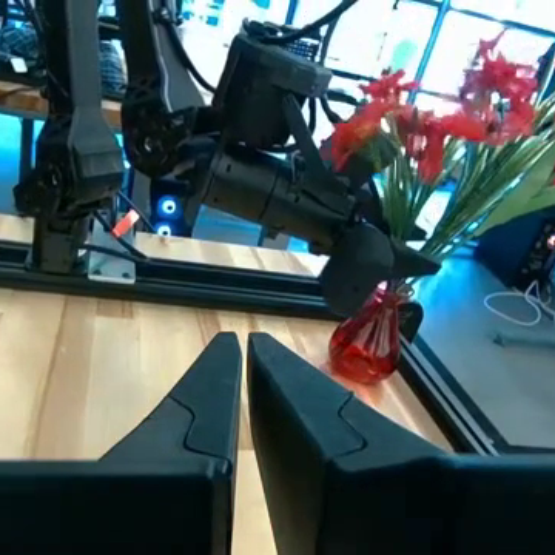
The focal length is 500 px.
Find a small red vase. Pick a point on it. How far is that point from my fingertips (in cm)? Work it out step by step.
Where the fingertips would meet: pixel (253, 358), depth ≈ 10.9 cm
Small red vase: pixel (369, 335), depth ≈ 48.4 cm
Ahead = object depth - fingertip depth = 48.4 - 10.9 = 37.5 cm
Right of the fingertips ≈ 14.8 cm
Down from the fingertips ≈ 4.2 cm
Straight-line distance = sqrt(ahead^2 + right^2 + down^2) = sqrt(37.5^2 + 14.8^2 + 4.2^2) = 40.5 cm
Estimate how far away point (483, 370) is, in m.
2.17
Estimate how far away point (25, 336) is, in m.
0.46
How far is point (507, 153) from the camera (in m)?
0.39
